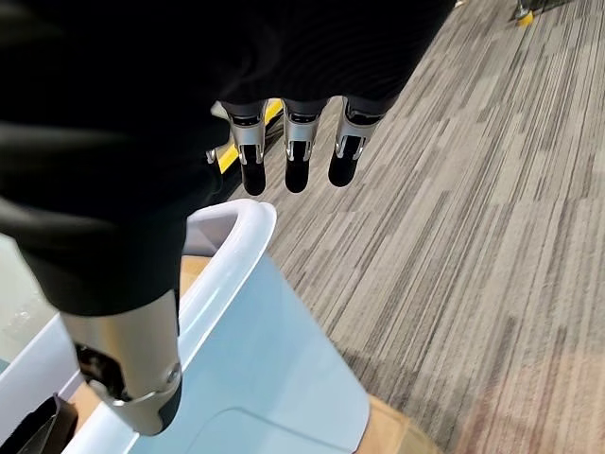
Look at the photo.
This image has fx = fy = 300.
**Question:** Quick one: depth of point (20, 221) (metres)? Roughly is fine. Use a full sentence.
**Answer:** The z-distance from the camera to point (20, 221) is 0.05 metres.

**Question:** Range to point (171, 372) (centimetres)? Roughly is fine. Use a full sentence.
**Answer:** The distance from the camera to point (171, 372) is 8 centimetres.

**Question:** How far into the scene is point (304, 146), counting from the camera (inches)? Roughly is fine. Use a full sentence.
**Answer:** The distance between the lens and point (304, 146) is 6 inches.

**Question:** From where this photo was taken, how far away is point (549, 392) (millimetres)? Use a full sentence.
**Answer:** In camera coordinates, point (549, 392) has a depth of 379 millimetres.

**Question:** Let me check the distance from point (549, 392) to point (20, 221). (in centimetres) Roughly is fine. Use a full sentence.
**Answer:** Between point (549, 392) and point (20, 221), the distance is 54 centimetres.

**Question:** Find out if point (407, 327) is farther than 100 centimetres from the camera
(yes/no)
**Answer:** no

